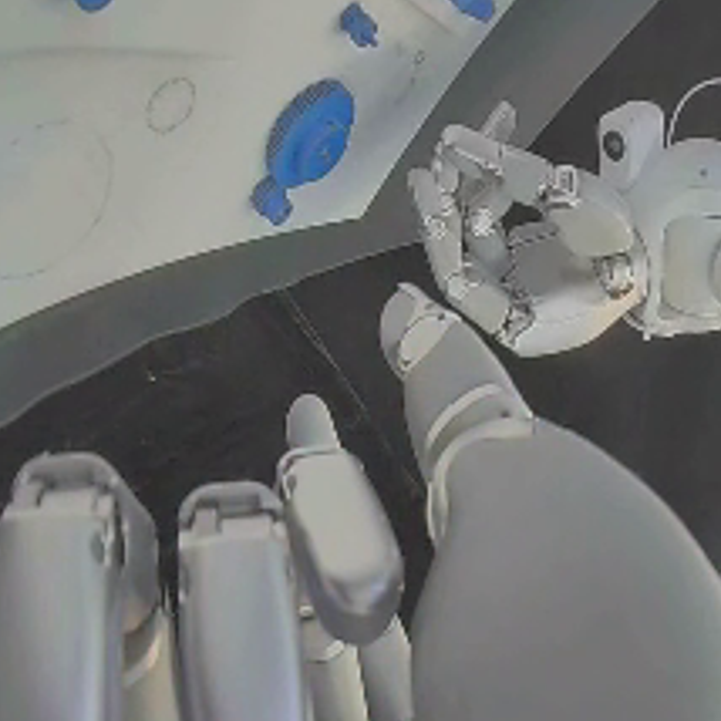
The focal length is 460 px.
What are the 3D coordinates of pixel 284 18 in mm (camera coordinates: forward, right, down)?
(201, -40, -131)

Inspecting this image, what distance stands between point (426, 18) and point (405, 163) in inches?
6.57

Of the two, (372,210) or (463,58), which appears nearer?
(463,58)

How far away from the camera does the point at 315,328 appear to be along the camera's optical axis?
1.114m

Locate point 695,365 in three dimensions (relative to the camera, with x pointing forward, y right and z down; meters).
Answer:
(0.836, 0.738, -0.021)

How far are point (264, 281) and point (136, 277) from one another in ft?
0.516

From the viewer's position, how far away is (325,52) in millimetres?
239

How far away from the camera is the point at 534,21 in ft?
1.237

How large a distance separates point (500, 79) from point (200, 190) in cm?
33.3

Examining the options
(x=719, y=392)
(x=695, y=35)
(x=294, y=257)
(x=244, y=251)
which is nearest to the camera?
(x=244, y=251)

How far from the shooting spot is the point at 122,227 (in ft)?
0.726

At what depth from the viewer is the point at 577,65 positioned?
568 mm

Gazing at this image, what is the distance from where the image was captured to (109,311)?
259mm

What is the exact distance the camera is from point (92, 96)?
156mm

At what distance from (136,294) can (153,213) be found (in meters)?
0.055

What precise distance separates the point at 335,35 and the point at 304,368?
2.678ft

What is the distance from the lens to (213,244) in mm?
298

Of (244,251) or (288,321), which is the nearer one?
(244,251)

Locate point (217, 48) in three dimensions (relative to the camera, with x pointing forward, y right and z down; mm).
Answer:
(187, -66, -111)

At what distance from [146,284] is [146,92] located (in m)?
0.117

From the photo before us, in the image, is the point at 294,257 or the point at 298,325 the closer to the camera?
the point at 294,257

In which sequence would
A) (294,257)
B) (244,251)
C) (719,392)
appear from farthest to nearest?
(719,392)
(294,257)
(244,251)

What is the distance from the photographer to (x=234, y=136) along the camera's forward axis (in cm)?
23.9
